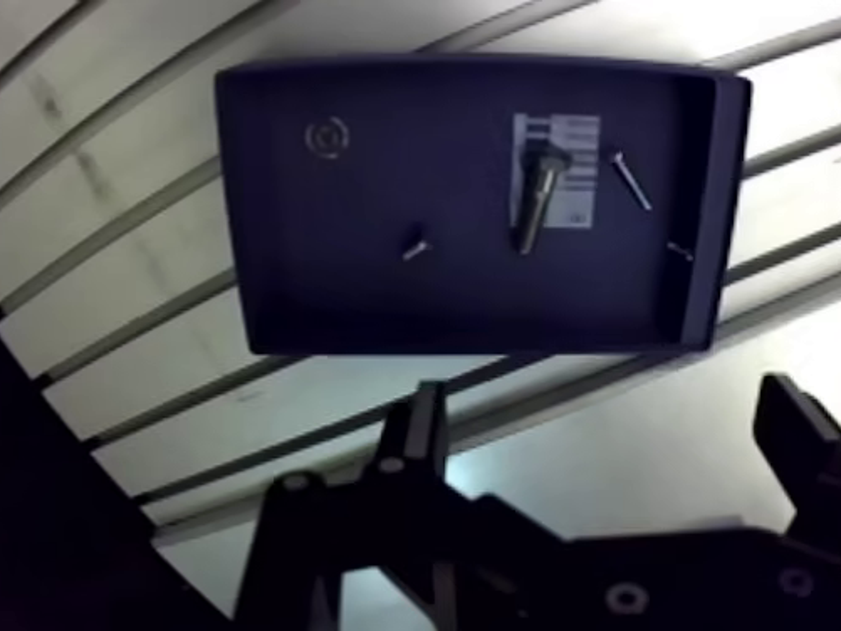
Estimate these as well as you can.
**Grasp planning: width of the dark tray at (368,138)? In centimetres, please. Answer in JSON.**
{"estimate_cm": 12.7}

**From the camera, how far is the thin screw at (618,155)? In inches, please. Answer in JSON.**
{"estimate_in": 10.3}

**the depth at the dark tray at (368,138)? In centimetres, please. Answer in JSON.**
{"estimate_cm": 25.8}

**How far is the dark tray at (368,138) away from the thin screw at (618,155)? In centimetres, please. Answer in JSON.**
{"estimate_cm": 10.5}

